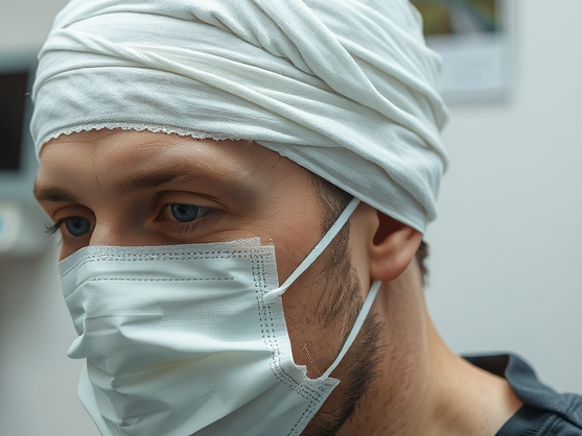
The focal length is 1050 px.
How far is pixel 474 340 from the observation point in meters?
2.02

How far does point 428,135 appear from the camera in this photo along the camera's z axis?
1.15 meters

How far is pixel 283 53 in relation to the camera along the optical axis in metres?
1.05

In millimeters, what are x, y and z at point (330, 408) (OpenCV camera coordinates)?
(41, 199, 1101)

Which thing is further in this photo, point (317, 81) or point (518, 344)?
point (518, 344)

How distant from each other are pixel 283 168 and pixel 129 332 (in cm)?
23

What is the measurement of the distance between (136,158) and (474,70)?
41.7 inches

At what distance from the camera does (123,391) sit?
3.50ft

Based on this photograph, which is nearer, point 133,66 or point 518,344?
point 133,66

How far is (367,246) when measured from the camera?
112 centimetres

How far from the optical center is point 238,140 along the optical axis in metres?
1.05

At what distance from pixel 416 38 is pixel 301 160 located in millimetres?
221

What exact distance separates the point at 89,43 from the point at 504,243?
1124mm

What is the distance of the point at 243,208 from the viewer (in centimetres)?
107

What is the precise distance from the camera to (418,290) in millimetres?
1213

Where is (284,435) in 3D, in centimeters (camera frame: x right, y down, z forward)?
(-1, 23, 109)

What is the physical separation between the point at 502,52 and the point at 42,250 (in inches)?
43.2

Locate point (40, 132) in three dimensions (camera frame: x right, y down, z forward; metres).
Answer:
(-0.27, -0.09, 1.13)

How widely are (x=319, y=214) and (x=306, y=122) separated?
0.33ft

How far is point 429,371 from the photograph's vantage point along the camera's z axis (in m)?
1.16
